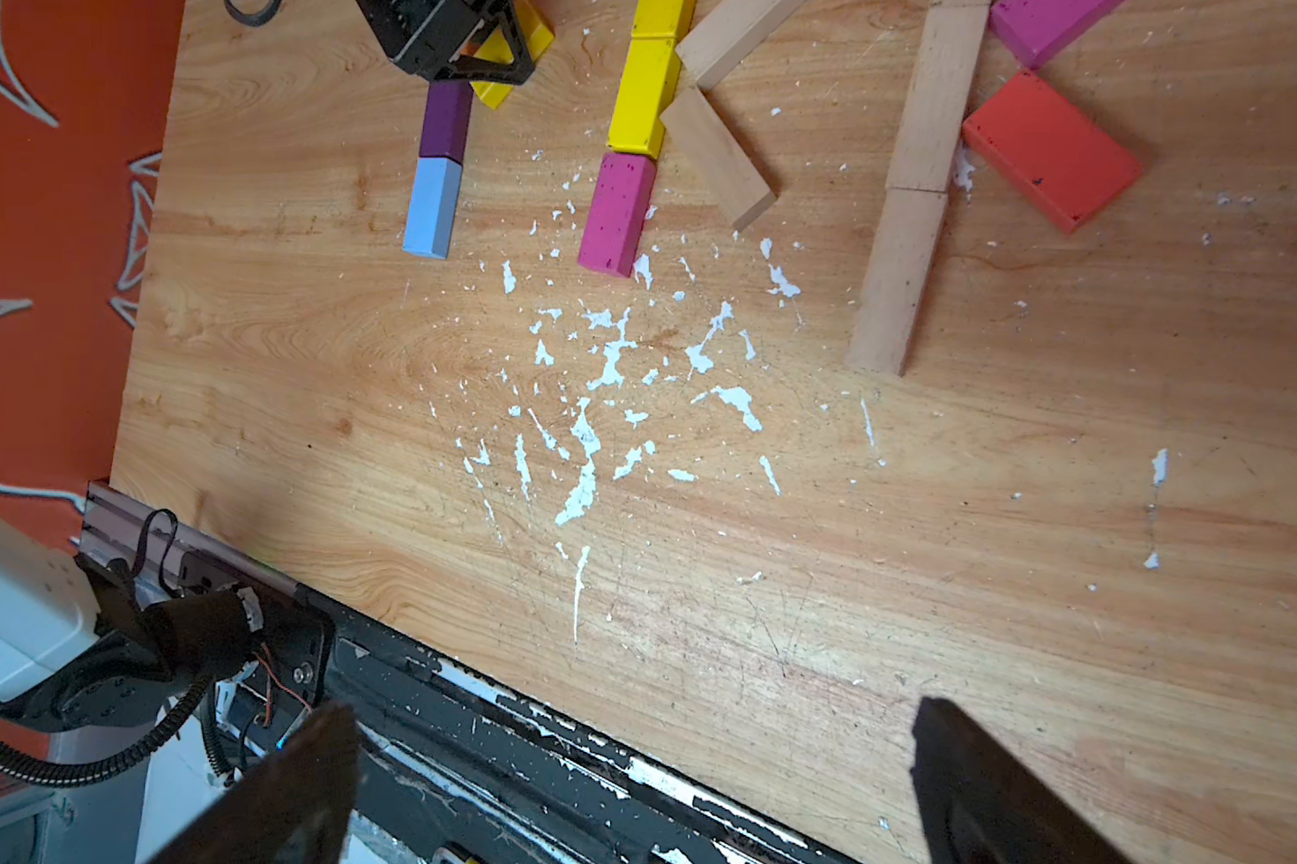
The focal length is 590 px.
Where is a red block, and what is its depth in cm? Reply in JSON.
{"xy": [1028, 129], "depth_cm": 24.2}
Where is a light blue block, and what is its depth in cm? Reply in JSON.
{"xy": [435, 198], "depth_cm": 39.9}
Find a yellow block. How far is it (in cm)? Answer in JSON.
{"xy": [652, 63], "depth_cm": 32.8}
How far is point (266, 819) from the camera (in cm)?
7.3
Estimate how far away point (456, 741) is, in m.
0.37
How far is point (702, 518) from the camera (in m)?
0.31
